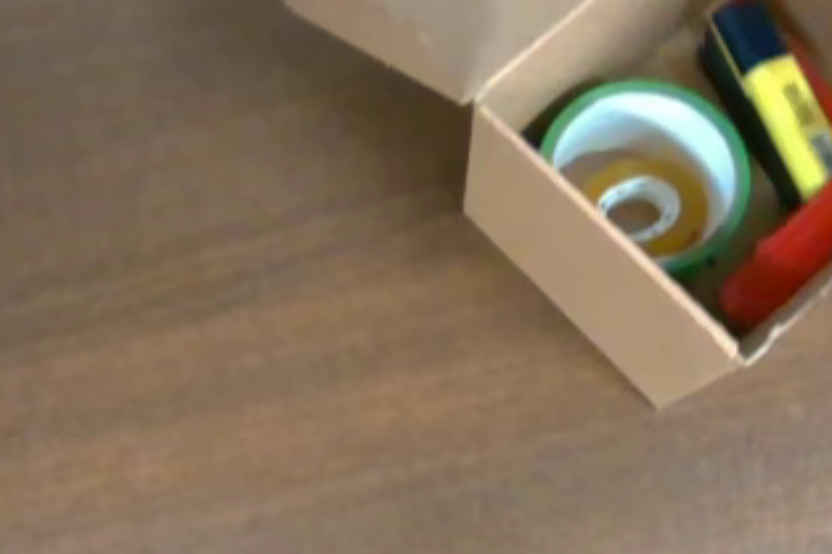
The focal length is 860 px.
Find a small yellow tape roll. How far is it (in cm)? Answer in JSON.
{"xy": [647, 181], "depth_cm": 40.2}
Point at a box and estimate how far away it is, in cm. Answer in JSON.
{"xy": [512, 11], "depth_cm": 32.9}
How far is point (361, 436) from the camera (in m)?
0.407
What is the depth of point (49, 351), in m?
0.425
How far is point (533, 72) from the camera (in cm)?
34.3
